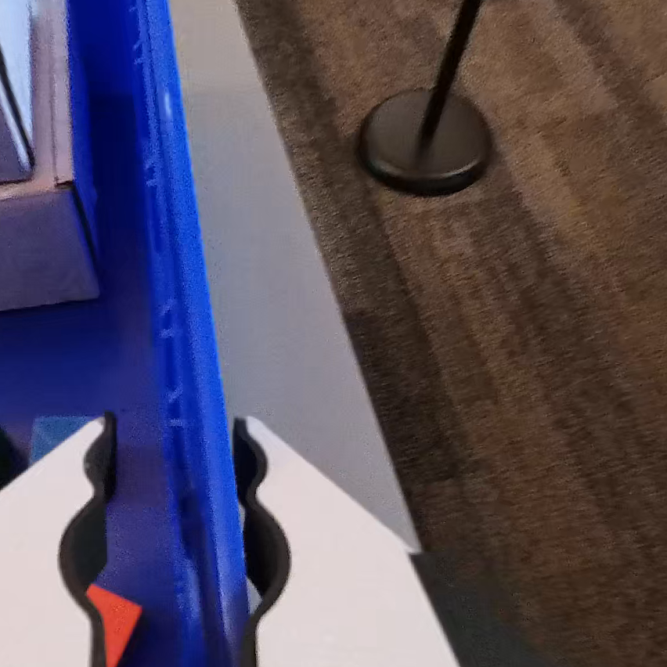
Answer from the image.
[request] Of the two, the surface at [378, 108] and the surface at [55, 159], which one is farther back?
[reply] surface at [378, 108]
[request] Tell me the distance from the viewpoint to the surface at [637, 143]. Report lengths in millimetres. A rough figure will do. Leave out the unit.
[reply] 1433
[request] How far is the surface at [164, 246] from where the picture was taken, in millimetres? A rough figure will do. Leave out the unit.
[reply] 152
